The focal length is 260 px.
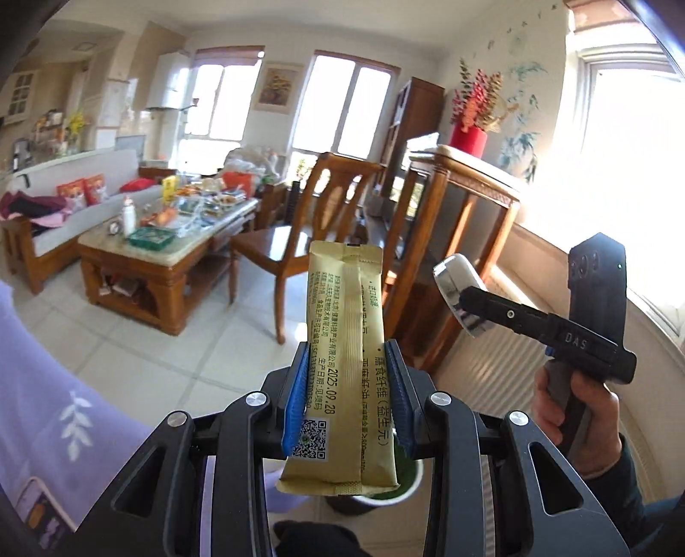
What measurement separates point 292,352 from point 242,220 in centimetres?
109.1

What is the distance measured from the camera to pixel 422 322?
131.4 centimetres

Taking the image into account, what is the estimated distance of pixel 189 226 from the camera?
123.1 cm

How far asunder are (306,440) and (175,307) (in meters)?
1.302

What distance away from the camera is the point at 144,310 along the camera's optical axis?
1110 millimetres

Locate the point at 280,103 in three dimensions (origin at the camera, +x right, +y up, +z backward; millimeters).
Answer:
(-796, 2298, -2661)

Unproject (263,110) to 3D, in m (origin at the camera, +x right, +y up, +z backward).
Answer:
(-1.016, 2.238, -2.693)

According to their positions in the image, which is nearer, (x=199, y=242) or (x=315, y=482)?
(x=315, y=482)

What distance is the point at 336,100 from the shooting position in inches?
107.25

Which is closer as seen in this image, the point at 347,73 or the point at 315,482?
the point at 315,482

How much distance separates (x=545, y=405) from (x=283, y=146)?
3459 mm

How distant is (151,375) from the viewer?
0.893m

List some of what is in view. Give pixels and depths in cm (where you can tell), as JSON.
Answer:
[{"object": "white bin", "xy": [385, 492]}, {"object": "purple tablecloth", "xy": [51, 385]}, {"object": "gold sachet", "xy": [346, 364], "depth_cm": 10.9}]

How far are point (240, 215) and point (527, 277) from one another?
178.4 cm

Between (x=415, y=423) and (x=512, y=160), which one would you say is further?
(x=512, y=160)

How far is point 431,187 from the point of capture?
0.736 m

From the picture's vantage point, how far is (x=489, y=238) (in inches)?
33.75

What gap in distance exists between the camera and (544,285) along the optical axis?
0.764m
